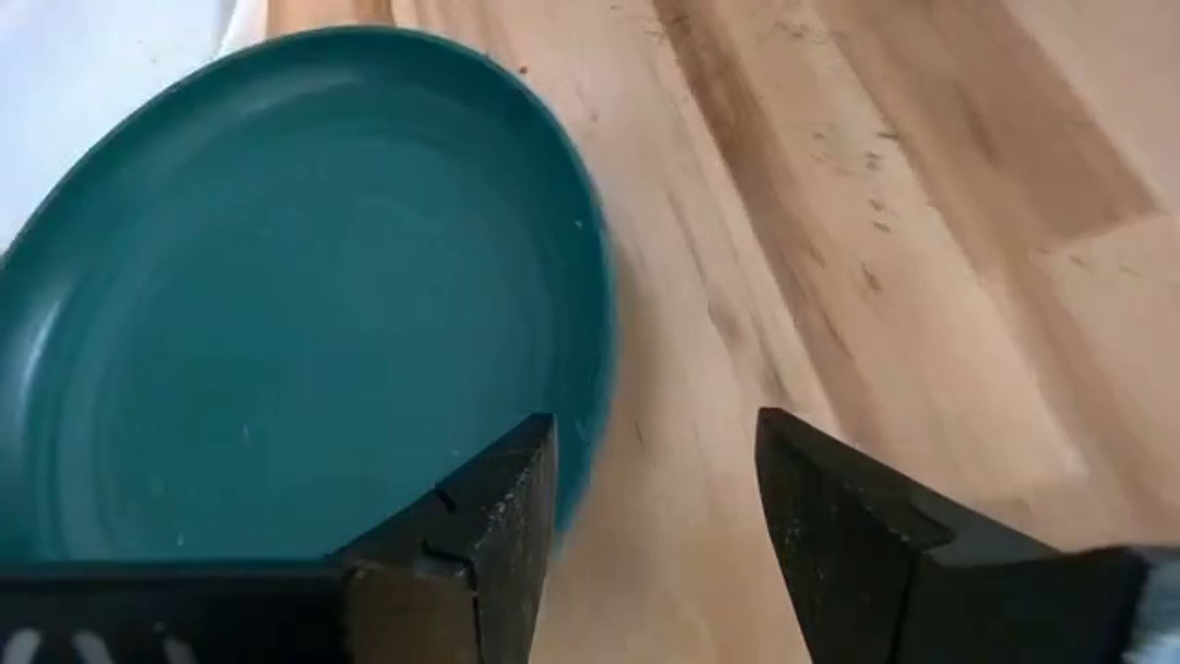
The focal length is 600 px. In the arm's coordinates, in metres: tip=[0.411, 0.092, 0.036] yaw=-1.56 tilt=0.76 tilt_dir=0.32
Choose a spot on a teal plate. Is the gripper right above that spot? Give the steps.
Teal plate: pixel (308, 292)
Going straight down, the gripper lands at: (692, 469)
Error right in the image ≈ -0.112 m
Error up in the image ≈ 0.054 m
Image right, in the arm's axes = (cos(yaw), sin(yaw)) = (cos(-1.56), sin(-1.56)) = (0.011, -1.000)
Image up, in the arm's axes = (-sin(yaw), cos(yaw)) = (1.000, 0.011)
Move = error right × image right + error up × image up = -0.112 × (0.011, -1.000) + 0.054 × (1.000, 0.011) = (0.053, 0.113) m
Goal = tip + move = (0.411, 0.092) + (0.053, 0.113) = (0.464, 0.205) m
Distance to move = √(0.053² + 0.113²) = 0.125 m
Lined up (within 0.02 m)? 0.125 ≥ 0.02, so no
